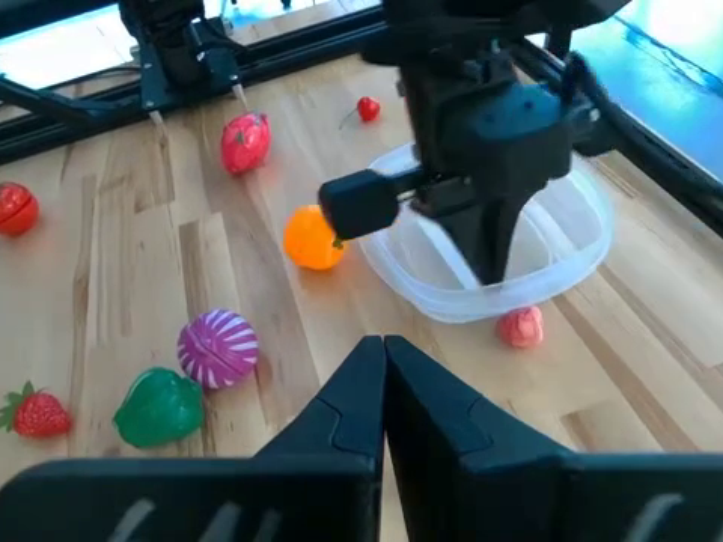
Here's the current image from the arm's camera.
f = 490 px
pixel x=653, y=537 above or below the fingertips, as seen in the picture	below
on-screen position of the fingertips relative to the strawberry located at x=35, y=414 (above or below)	above
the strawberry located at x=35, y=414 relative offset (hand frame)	22.5 cm left, then 15.3 cm down, then 18.6 cm forward
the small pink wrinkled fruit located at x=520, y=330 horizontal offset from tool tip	10.7 cm right
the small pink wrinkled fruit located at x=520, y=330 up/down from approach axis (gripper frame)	9.3 cm down
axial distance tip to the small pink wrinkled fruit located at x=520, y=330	19.8 cm
